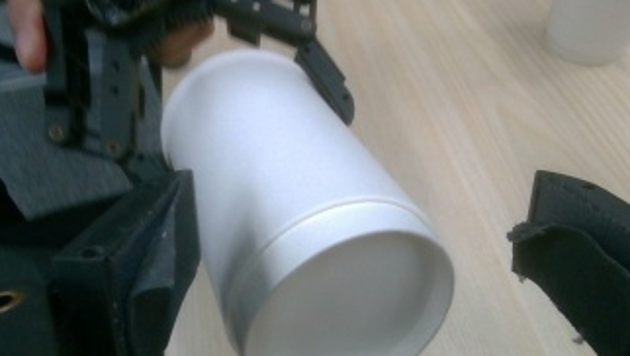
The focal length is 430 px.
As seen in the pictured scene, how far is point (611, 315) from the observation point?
0.235 feet

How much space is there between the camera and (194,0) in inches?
7.04

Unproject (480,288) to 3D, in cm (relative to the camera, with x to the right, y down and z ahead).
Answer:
(9.2, 6.1, 23.7)

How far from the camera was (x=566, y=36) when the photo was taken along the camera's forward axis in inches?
12.59

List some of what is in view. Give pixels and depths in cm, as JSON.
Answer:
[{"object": "cup", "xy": [339, 319], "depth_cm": 11.7}]

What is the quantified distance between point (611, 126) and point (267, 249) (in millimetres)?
298

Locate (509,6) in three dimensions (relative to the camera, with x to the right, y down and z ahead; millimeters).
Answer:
(174, -154, 371)

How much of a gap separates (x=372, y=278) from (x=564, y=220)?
0.048 m

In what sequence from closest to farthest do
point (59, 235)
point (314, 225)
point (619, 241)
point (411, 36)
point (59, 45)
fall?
point (619, 241) < point (314, 225) < point (59, 45) < point (411, 36) < point (59, 235)

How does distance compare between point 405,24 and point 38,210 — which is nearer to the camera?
point 405,24

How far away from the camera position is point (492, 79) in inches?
12.75

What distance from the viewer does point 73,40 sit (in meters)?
0.170

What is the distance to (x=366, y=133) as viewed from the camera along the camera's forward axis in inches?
11.79

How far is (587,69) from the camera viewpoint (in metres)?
0.326

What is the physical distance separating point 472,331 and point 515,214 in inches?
3.14

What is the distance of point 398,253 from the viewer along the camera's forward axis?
110mm

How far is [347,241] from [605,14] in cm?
30.0

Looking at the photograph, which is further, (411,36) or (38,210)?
(38,210)
